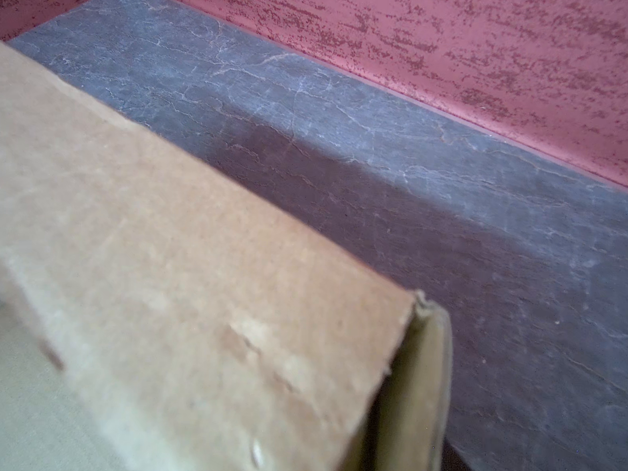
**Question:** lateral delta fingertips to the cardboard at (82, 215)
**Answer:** Left 5.0 cm.

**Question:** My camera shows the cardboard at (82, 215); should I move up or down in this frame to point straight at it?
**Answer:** Up.

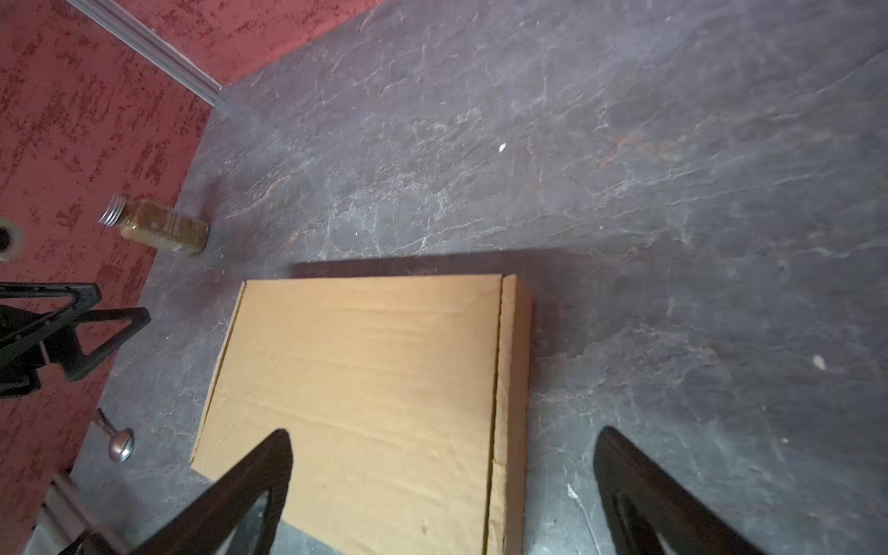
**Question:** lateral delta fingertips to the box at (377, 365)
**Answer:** Left 3.9 cm.

